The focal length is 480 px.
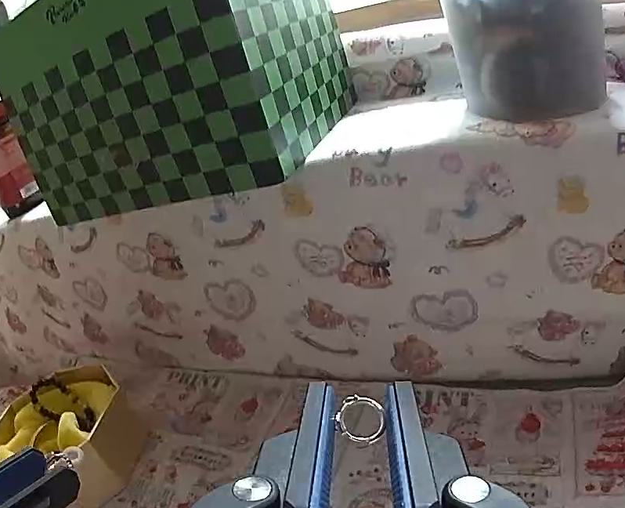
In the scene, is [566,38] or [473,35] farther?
[473,35]

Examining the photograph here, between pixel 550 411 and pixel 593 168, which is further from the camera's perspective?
pixel 550 411

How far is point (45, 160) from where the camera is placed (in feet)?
0.85

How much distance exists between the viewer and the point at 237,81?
0.19 m

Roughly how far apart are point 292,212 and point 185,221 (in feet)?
0.23

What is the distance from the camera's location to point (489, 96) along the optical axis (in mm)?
213

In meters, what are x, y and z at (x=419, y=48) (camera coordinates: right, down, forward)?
(0.067, -0.135, 0.289)

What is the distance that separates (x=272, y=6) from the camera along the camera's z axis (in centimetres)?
20.9

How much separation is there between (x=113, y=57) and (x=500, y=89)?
184mm

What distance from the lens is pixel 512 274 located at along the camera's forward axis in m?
0.22

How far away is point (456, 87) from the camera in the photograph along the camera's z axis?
0.946 feet

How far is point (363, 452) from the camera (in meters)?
0.25

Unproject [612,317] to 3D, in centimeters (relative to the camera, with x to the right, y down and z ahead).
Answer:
(15.5, 3.2, 21.4)

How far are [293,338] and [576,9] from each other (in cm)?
24.5

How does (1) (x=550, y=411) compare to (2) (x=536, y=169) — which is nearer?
(2) (x=536, y=169)

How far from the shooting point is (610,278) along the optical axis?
0.20m

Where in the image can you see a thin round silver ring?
(360, 419)

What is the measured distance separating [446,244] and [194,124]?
0.437ft
